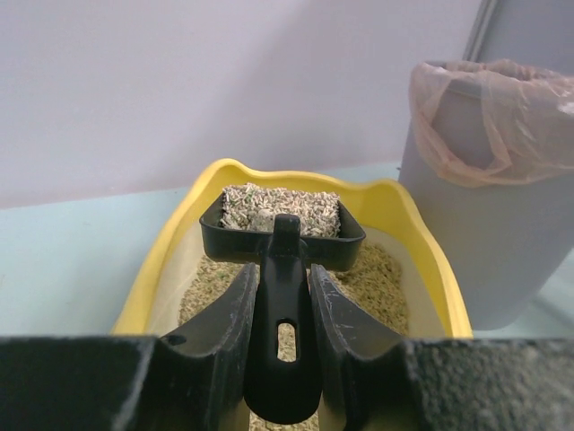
Operator: Point <120, 293> and point <93, 72>: which one is nearer to the camera?
[a] point <120, 293>
[b] point <93, 72>
Robot: [a]
Operator: Depth ordering question: point <343, 35> in front of point <374, 176> relative to the camera?
[a] No
[b] Yes
Robot: [b]
Operator: Work out how far point <317, 14> is from the camera's viewpoint.
[a] 0.96m
[b] 0.62m
Robot: [b]
